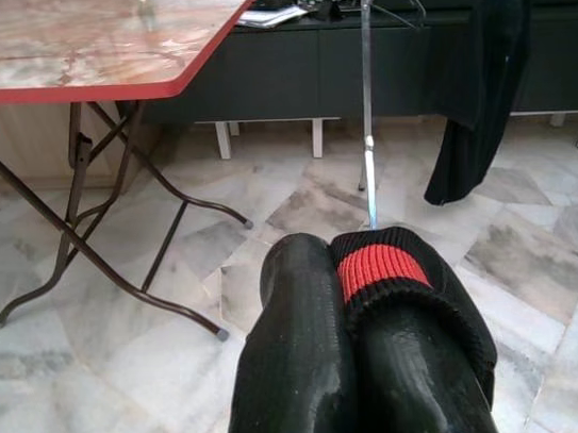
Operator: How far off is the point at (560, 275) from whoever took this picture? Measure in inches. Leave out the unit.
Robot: 45.2
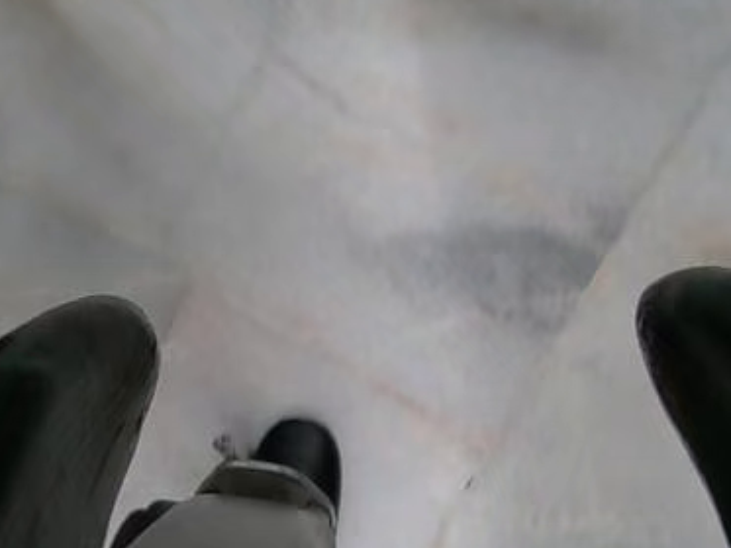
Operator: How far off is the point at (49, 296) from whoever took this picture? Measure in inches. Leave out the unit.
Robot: 23.6
